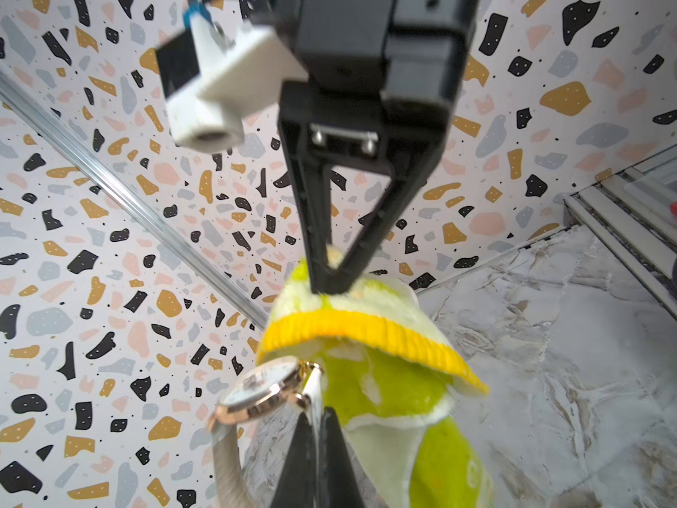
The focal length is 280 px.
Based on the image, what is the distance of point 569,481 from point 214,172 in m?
0.702

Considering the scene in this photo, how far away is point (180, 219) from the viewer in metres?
0.682

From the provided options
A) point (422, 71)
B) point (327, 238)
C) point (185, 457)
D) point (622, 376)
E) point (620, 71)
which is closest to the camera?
point (422, 71)

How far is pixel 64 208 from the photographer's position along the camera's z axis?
546 mm

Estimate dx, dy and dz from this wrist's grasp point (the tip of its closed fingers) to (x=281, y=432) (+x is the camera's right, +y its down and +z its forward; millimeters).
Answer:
(-113, 299, 487)

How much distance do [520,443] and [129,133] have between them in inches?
32.82

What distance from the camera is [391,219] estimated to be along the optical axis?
12.1 centimetres

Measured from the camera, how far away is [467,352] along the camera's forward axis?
0.457m

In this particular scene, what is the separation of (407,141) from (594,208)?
0.553 m

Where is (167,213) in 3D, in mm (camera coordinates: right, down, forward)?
(-430, -95, 676)

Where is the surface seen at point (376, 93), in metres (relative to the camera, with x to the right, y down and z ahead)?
(0.013, -0.052, 0.102)

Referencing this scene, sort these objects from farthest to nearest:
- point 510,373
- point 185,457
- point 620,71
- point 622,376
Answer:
point 185,457, point 620,71, point 510,373, point 622,376

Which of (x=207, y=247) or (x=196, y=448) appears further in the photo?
(x=207, y=247)

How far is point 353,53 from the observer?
84 mm

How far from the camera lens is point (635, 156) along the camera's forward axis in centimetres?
50.7

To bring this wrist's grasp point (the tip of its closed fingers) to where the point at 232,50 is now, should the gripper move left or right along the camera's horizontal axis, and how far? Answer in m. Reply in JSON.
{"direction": "left", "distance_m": 0.037}

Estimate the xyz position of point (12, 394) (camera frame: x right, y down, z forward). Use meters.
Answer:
(-0.513, 0.206, 0.389)

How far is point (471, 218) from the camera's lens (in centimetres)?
59.5

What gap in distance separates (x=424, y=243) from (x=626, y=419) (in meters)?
0.388

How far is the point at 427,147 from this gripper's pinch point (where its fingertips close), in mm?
99

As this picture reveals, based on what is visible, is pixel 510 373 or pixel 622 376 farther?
pixel 510 373

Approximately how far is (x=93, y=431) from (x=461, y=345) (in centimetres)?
64.1

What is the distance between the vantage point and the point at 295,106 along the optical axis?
4.51 inches

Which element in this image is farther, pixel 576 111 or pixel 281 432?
pixel 281 432

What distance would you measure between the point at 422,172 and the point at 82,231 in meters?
0.728

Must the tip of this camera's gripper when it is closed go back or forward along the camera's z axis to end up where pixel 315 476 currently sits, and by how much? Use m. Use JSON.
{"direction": "back", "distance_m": 0.022}

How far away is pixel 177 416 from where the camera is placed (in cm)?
55.7
